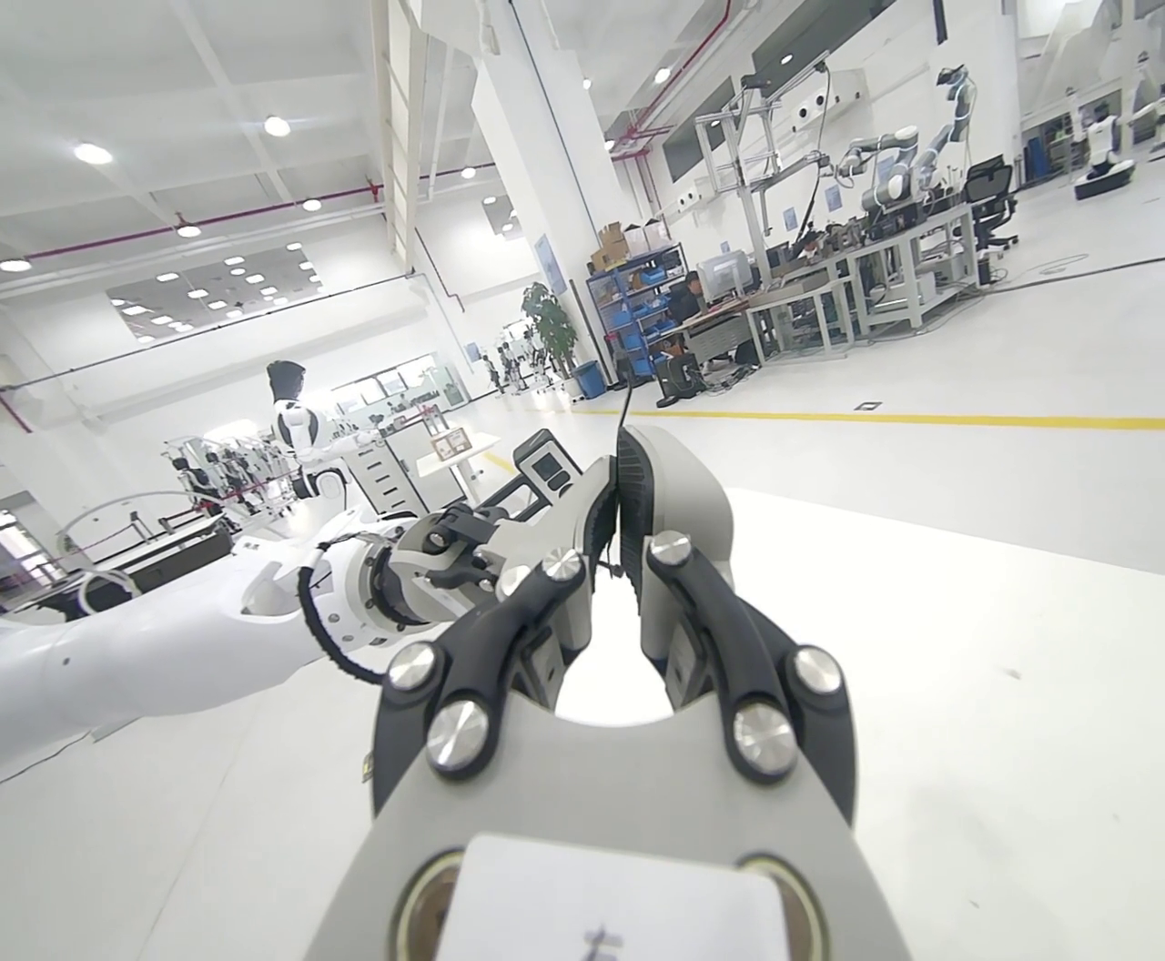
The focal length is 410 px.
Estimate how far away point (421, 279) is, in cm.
654.3
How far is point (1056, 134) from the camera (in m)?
4.327
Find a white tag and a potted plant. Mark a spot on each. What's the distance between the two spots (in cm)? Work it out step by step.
White tag: at (523, 899), depth ~ 4.7 cm
Potted plant: at (540, 305), depth ~ 509.0 cm
Offset across the image ~ 209.7 cm
Depth offset = 509.0 - 4.7 = 504.3 cm
Total distance = sqrt(offset across the image**2 + depth offset**2) = sqrt(209.7**2 + 504.3**2) = 546.2 cm
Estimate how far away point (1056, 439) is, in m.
1.644
